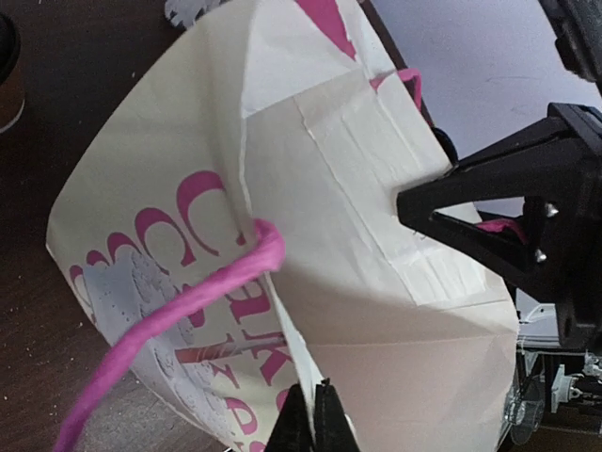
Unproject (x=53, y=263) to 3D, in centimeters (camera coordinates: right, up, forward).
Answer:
(-23.2, -2.5, 22.0)

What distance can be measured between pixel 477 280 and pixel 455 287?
0.013m

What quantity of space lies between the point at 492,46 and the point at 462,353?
0.584 metres

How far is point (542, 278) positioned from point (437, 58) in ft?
2.052

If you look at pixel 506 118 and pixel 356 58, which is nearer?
pixel 356 58

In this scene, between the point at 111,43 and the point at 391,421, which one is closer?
the point at 391,421

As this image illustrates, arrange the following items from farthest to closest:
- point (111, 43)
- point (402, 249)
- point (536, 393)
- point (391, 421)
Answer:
point (536, 393)
point (111, 43)
point (391, 421)
point (402, 249)

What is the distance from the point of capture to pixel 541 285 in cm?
10.4

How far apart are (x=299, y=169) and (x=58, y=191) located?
24.6cm

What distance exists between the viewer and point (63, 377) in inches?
8.19

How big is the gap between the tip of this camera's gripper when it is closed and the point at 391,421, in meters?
0.115

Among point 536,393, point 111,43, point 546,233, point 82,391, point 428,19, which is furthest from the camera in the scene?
point 536,393

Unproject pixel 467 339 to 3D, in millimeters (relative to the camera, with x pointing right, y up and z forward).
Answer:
(98, -65, 173)

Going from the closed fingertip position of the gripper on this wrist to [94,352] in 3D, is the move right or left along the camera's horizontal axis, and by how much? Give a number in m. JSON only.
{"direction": "left", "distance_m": 0.198}

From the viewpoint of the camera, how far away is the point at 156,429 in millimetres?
247

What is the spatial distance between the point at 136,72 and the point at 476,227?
351mm

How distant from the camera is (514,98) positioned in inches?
18.92

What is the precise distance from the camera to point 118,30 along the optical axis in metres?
0.268

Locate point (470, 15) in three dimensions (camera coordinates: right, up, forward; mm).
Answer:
(316, 431, 463)

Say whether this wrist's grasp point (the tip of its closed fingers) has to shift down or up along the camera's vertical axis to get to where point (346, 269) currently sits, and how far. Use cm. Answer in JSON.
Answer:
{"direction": "up", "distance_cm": 3.4}

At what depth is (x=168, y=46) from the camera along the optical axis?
0.993 ft

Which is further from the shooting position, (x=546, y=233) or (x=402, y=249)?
(x=402, y=249)

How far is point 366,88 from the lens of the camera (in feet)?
0.366

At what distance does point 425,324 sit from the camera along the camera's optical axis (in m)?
0.176

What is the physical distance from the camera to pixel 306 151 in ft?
0.442

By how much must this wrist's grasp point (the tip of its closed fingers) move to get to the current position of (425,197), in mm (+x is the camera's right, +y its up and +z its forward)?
(45, 67, 26)

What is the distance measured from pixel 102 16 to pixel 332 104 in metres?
0.353
